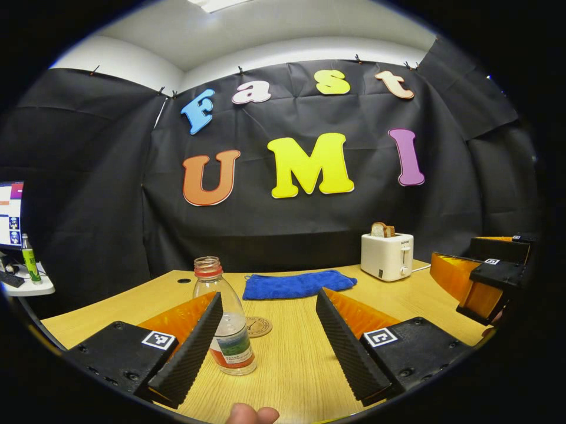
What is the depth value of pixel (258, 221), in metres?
About 0.705m
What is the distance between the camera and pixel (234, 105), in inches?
About 31.9in
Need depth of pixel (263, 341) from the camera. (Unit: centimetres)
About 25.7cm
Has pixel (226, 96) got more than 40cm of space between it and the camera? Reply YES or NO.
YES
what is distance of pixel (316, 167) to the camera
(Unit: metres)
About 0.710m
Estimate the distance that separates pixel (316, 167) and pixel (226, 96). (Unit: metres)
About 0.719m
